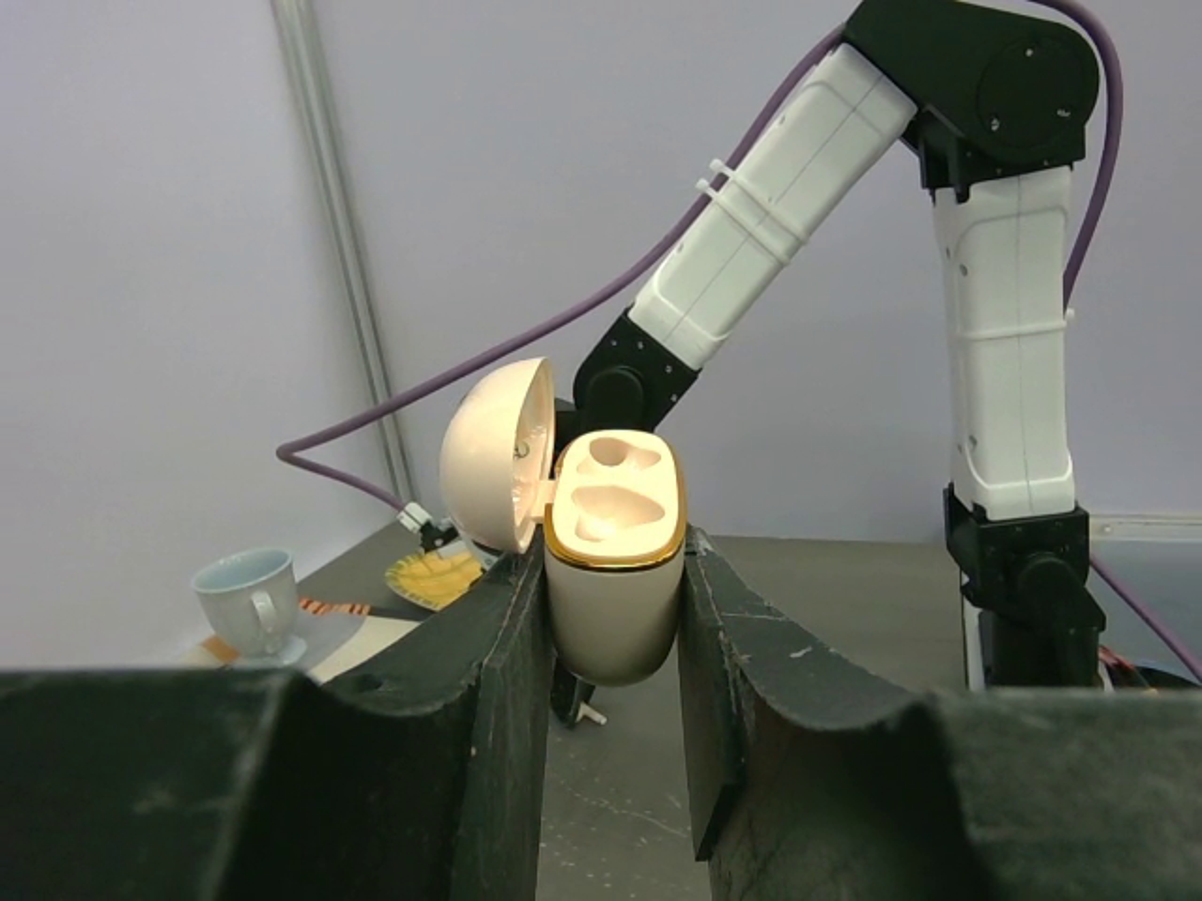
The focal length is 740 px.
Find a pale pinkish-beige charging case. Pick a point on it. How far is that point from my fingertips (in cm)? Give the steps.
Where the fingertips would meet: at (615, 546), depth ≈ 14.9 cm
Pale pinkish-beige charging case: at (611, 515), depth ≈ 12.3 cm
Forward = object depth - fingertip depth = 12.3 - 14.9 = -2.6 cm
Right of the fingertips ≈ -0.1 cm
Down from the fingertips ≈ -0.9 cm
Straight-line distance = sqrt(forward^2 + right^2 + down^2) = sqrt((-2.6)^2 + (-0.1)^2 + (-0.9)^2) = 2.8 cm
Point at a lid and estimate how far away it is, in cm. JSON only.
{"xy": [498, 442], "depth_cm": 11.3}
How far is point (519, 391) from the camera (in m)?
0.126
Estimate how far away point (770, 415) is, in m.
0.813
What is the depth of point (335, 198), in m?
0.928
